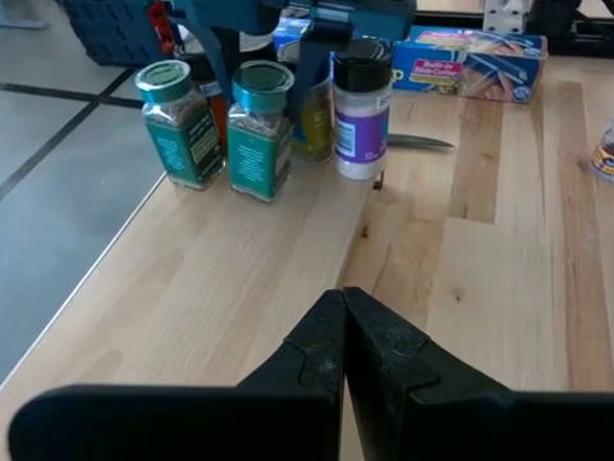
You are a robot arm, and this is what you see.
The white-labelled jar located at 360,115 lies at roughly 32.5cm from the camera.
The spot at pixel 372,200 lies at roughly 42.2cm from the camera.
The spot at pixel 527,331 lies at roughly 32.0cm from the camera.
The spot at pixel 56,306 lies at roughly 133.2cm from the camera.
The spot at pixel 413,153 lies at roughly 46.2cm from the camera.
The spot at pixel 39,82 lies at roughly 233.4cm from the camera.
